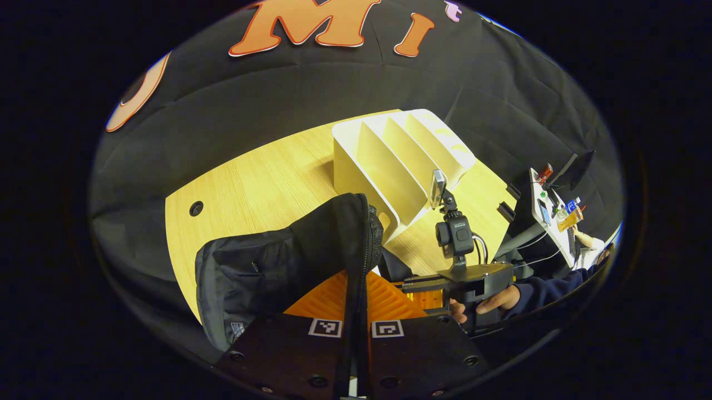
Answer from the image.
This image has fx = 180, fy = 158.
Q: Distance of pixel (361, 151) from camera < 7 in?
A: no
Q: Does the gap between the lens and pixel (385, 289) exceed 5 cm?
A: yes
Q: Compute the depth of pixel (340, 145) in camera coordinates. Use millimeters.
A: 315 mm
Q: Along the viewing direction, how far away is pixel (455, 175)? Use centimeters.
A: 40 cm
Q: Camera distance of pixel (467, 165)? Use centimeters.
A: 39 cm
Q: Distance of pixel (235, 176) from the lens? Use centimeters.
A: 46 cm
